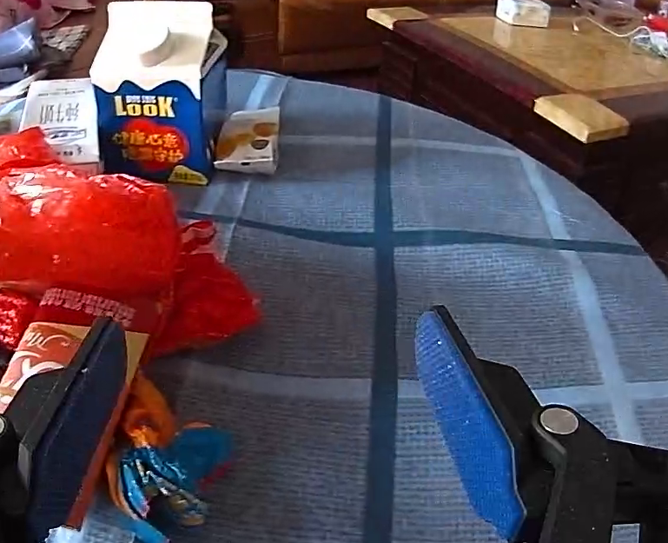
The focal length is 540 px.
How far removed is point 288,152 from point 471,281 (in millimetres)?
159

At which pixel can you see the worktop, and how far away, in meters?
[447, 240], 0.292 meters

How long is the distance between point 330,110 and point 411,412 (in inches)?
10.33

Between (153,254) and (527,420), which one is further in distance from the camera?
(153,254)

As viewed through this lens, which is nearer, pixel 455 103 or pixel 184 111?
pixel 184 111

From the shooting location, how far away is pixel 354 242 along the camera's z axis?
11.41 inches

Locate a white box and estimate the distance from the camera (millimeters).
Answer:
(61, 118), 306 millimeters

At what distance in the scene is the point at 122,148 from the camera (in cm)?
31.3

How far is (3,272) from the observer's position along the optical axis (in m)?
0.166

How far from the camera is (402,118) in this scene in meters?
0.395

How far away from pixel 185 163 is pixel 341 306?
14.2cm

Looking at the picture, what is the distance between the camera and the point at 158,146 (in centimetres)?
31.3

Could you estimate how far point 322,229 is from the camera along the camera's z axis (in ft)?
0.975

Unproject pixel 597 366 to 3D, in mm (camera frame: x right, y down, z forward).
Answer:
(121, 47, 224)

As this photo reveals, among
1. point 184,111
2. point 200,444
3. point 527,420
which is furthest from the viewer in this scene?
point 184,111

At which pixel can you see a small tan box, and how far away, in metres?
[252,140], 0.331 metres

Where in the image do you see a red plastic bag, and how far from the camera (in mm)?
(82, 222), 176 mm

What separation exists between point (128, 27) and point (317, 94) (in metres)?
0.177

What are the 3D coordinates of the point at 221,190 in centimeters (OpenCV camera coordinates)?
(-6.9, -4.9, 32.0)

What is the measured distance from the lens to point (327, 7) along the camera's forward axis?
5.751ft

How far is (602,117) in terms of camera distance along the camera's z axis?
2.891 feet

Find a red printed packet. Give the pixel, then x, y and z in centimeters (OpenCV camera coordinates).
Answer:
(52, 353), at (-9.4, 3.1, 16.3)

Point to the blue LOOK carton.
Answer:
(152, 101)
